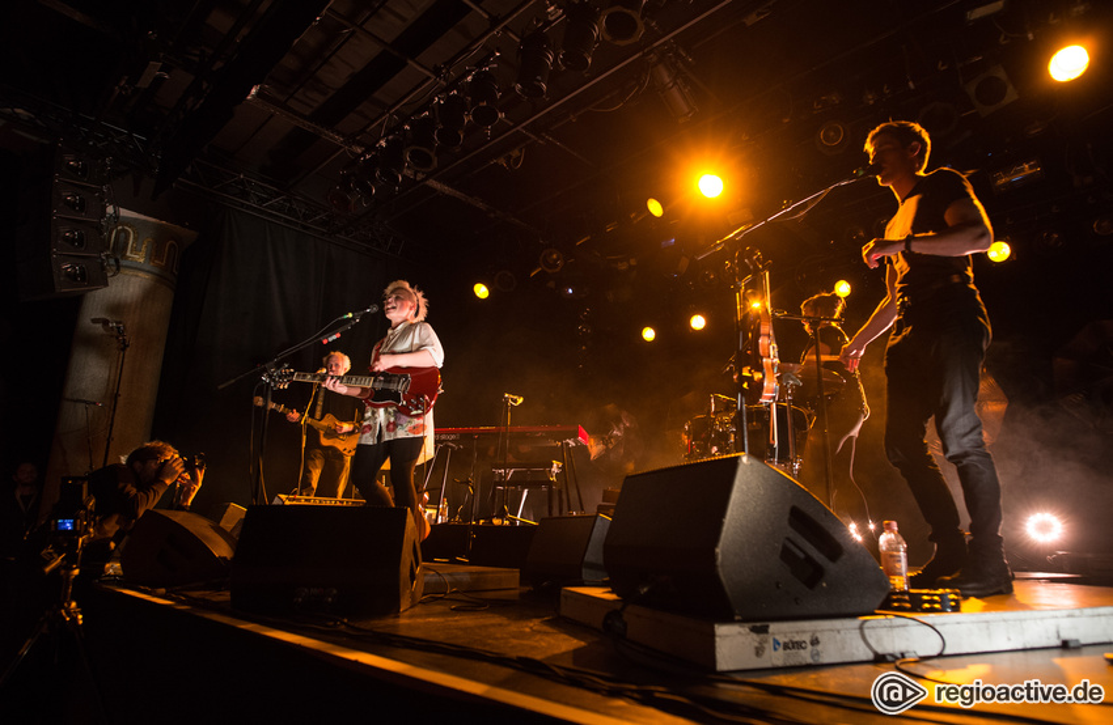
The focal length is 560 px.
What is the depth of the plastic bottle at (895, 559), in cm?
266.4
